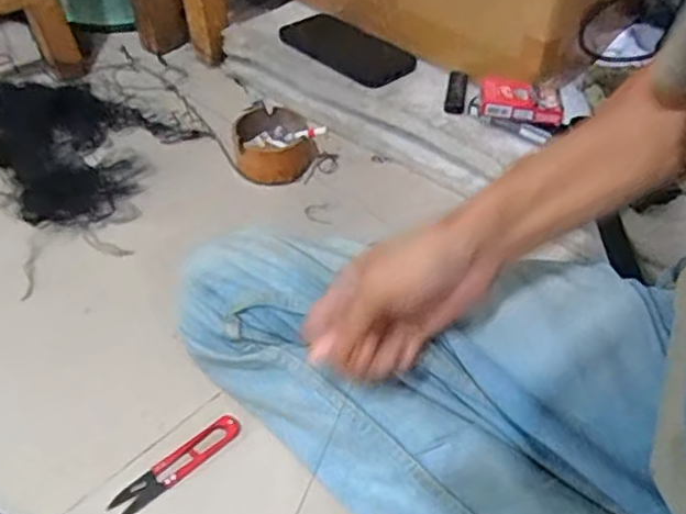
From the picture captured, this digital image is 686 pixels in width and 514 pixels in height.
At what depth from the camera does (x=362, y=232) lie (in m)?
0.703

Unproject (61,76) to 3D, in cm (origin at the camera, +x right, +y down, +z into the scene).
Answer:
(-35.1, -22.5, 87.8)

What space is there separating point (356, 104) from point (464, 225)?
0.399m

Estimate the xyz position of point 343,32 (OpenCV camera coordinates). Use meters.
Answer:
(0.002, -0.273, 0.836)

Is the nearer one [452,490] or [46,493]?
[452,490]

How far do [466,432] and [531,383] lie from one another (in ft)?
0.183

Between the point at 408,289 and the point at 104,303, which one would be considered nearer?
the point at 408,289

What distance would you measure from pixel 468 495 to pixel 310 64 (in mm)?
544

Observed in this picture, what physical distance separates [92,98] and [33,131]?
86mm

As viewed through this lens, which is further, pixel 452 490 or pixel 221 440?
pixel 221 440

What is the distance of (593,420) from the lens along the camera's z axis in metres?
0.430

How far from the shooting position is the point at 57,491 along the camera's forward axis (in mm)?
511

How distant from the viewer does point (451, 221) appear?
0.421 metres

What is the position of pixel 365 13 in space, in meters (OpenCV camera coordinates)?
(0.028, -0.290, 0.818)

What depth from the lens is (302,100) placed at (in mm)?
826

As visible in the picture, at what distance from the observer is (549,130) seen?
690 millimetres

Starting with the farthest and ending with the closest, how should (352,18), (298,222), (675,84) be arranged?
1. (352,18)
2. (298,222)
3. (675,84)

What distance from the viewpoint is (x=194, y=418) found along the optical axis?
547 mm

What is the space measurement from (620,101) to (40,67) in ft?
2.498

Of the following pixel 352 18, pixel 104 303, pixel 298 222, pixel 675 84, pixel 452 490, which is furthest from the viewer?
pixel 352 18

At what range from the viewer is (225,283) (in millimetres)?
500

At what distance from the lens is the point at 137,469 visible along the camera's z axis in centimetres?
51.9

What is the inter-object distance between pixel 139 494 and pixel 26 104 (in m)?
0.514
